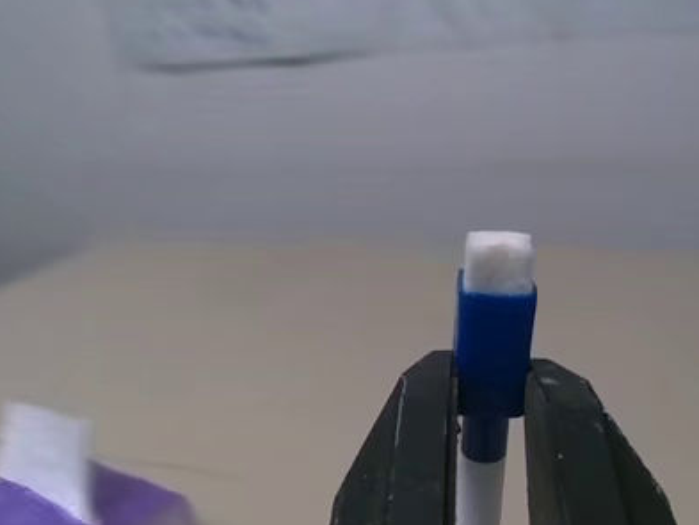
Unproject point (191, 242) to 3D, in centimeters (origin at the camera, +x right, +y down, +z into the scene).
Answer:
(-26.8, -3.3, 123.9)

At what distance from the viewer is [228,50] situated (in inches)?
60.14

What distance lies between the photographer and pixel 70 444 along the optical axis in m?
0.391

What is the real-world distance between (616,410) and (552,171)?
86.3 cm

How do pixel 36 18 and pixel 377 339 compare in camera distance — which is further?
pixel 36 18

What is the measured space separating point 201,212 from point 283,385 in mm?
1097

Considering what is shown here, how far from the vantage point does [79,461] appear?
381 millimetres

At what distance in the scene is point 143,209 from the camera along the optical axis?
1.767m

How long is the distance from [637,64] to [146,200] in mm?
1140

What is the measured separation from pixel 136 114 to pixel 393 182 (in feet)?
2.052

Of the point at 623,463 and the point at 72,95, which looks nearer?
the point at 623,463

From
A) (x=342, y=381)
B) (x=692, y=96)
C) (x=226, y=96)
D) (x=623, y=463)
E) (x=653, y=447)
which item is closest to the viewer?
(x=623, y=463)

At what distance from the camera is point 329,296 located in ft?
2.982

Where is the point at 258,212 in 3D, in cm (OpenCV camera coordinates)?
(-20.4, -11.3, 164.6)

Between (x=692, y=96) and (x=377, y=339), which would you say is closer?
(x=377, y=339)

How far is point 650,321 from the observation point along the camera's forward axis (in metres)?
0.741

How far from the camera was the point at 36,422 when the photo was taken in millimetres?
427

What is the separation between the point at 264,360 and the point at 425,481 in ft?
2.150

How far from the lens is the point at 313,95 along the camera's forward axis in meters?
1.490

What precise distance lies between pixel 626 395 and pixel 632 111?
828mm

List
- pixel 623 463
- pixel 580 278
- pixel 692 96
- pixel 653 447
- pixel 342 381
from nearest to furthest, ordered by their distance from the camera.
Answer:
pixel 623 463
pixel 653 447
pixel 342 381
pixel 580 278
pixel 692 96

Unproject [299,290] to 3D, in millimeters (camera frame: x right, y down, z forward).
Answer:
(-64, 37, 937)

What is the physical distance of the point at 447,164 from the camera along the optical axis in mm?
1432
